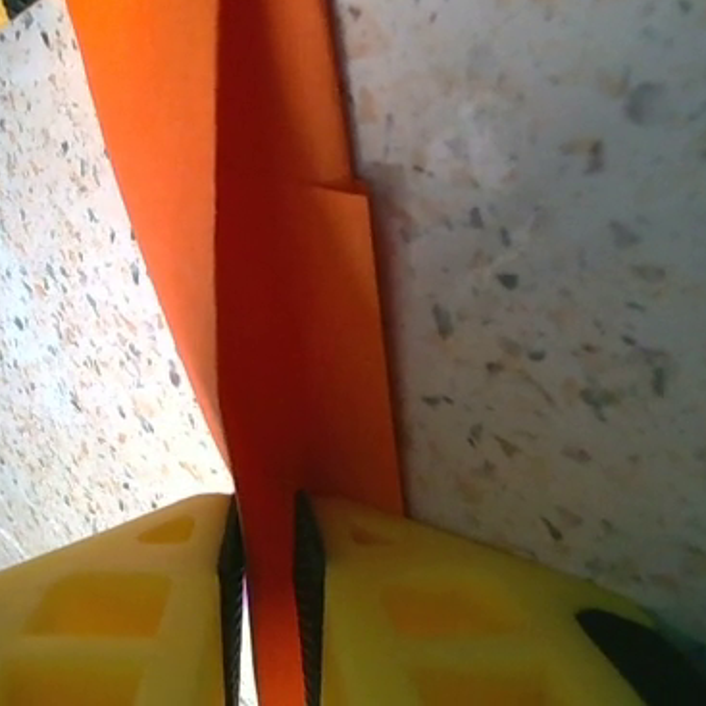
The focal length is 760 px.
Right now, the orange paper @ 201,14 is 0.06 metres from the gripper tips.
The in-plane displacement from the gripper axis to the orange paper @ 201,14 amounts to 0.01 metres to the left and 0.06 metres up.
